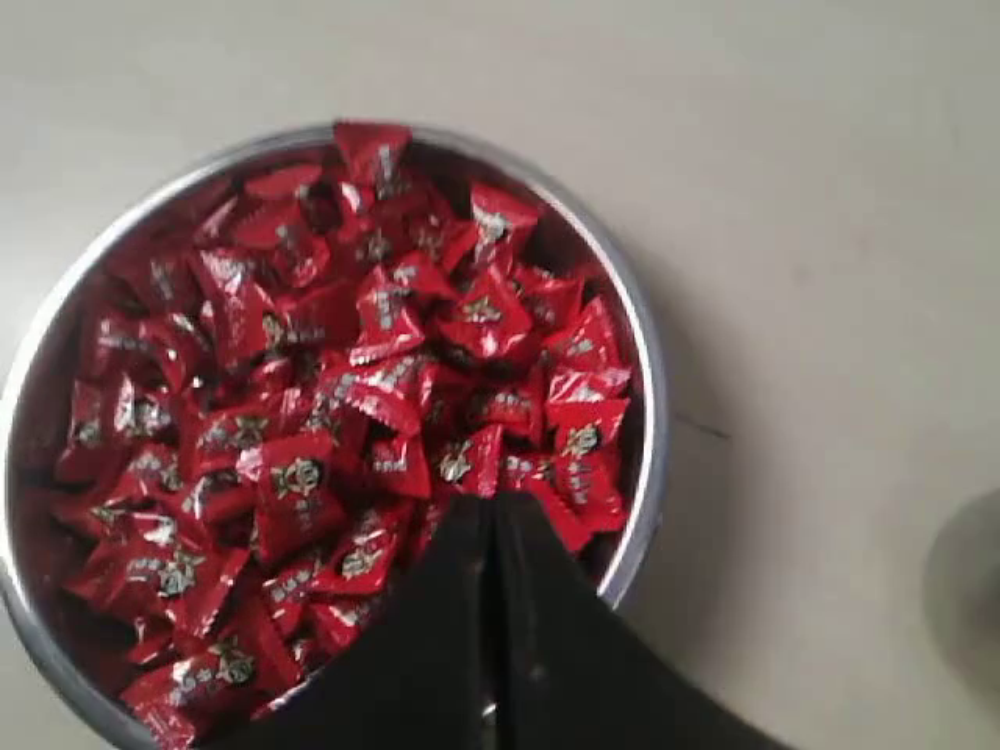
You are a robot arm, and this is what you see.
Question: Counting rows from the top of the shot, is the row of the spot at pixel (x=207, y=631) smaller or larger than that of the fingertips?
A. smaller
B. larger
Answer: B.

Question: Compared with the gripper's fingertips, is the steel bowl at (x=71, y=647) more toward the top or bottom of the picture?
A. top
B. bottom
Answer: B.

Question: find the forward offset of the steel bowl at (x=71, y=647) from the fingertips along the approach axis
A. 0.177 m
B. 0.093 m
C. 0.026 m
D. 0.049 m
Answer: B.

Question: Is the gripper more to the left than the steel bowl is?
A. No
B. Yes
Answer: A.

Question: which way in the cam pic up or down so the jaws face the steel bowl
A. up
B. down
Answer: B.

